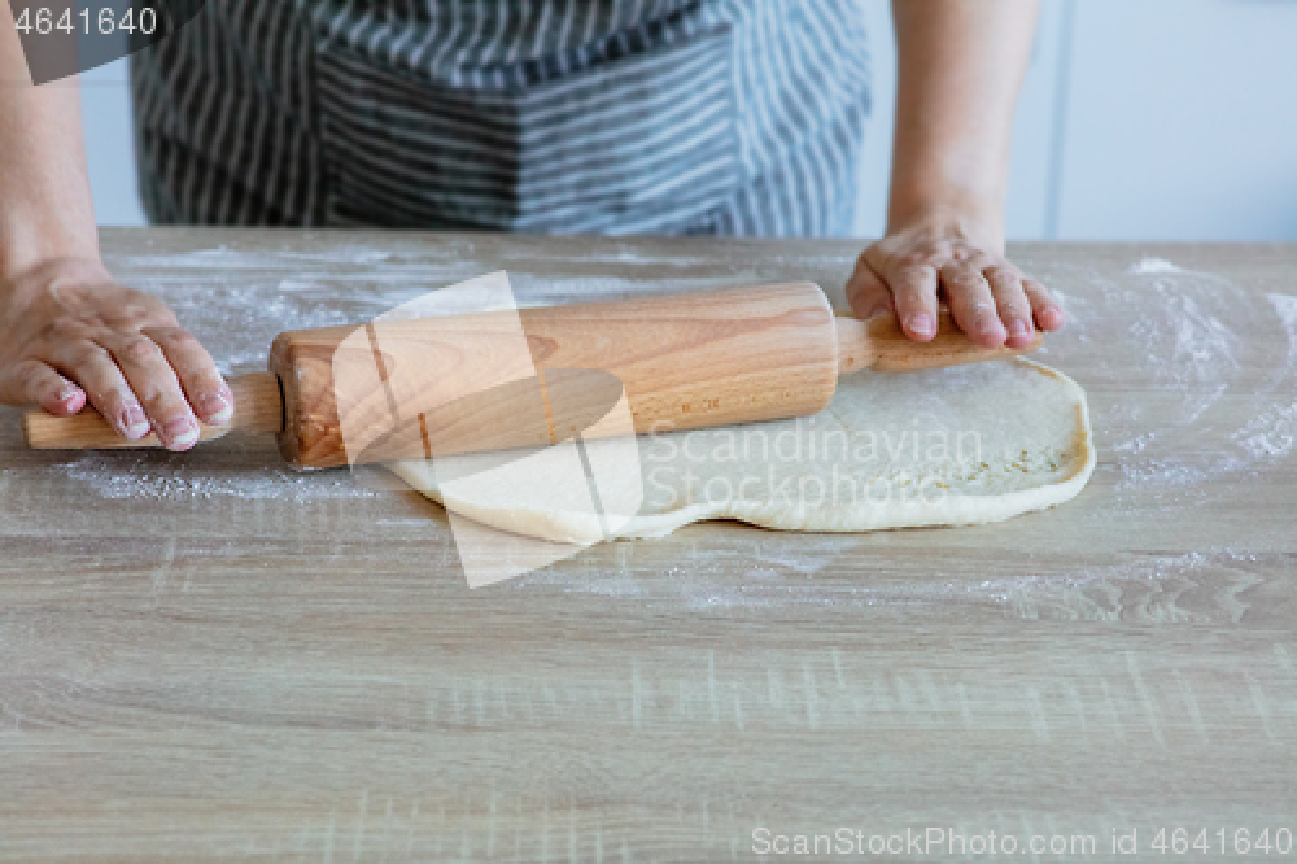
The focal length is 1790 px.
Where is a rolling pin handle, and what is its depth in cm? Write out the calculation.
Position in the image: (105, 437)
Endpoints: (24, 437), (281, 406)
Size in the image = √((281 - 24)² + (437 - 406)²) = 259 px
Actual size ≈ 10.5 cm
Depth = focal length · actual size / size in the image = 1790 · 10.5 / 259 = 72.6 cm
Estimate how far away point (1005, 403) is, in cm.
81.2
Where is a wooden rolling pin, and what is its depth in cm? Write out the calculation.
Position in the image: (546, 377)
Endpoints: (24, 432), (1036, 338)
Size in the image = √((1036 - 24)² + (432 - 338)²) = 1016 px
Actual size ≈ 42.4 cm
Depth = focal length · actual size / size in the image = 1790 · 42.4 / 1016 = 74.7 cm
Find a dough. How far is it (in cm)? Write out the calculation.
Position in the image: (802, 463)
Endpoints: (403, 478), (1088, 432)
Size in the image = √((1088 - 403)² + (478 - 432)²) = 687 px
Actual size ≈ 29.0 cm
Depth = focal length · actual size / size in the image = 1790 · 29.0 / 687 = 75.6 cm
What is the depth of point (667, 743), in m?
0.629
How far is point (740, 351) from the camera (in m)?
0.762
